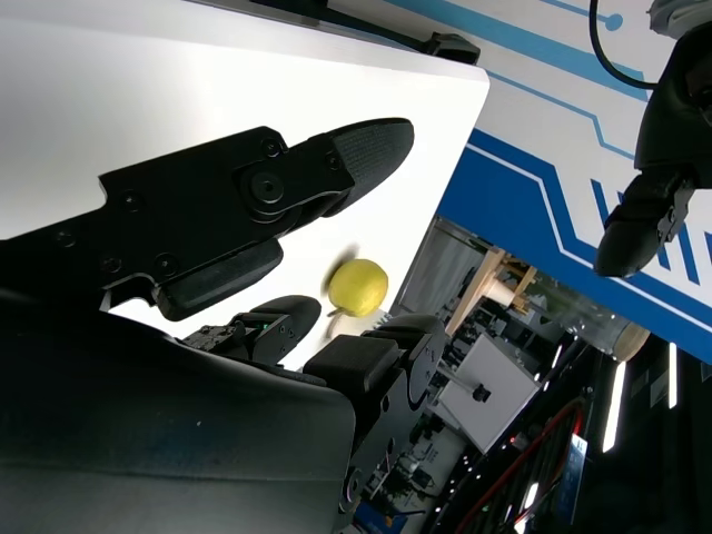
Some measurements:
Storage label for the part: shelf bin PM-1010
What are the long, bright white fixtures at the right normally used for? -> They are normally used for lighting up a room.
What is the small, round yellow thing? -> It looks like a yellow fruit, possibly an apple or a pear.
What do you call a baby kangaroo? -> A joey
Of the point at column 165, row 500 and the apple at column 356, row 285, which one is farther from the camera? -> the apple at column 356, row 285
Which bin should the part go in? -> Bin PM-1010
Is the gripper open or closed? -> The gripper is open, with its black fingers spread apart.
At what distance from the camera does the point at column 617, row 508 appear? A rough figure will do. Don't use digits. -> three hundred twenty-nine centimetres
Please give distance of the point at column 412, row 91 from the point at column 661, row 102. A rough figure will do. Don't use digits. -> twenty centimetres
